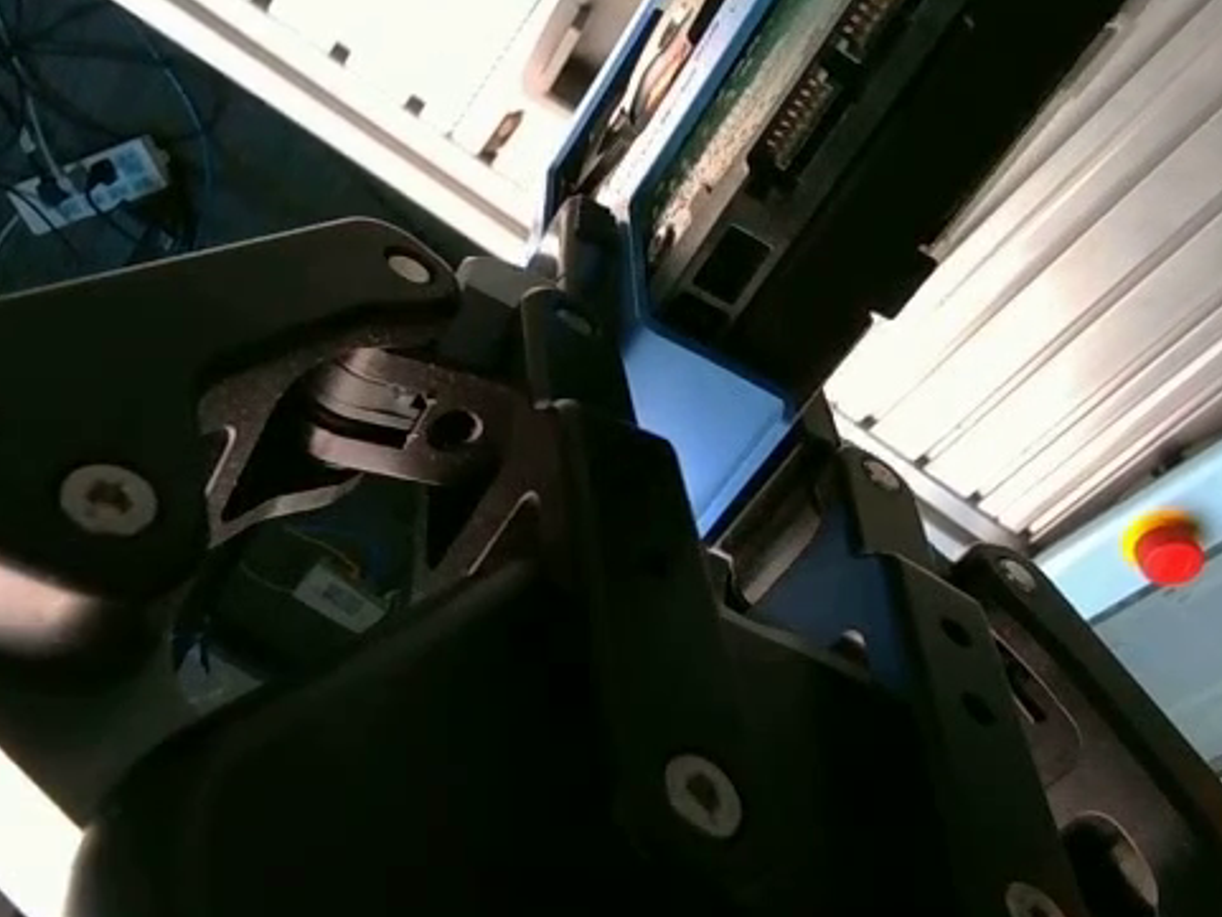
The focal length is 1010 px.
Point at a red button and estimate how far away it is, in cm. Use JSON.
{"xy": [1167, 549], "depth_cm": 48.9}
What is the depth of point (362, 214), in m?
1.401
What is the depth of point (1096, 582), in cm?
52.9
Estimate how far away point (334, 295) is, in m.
0.101
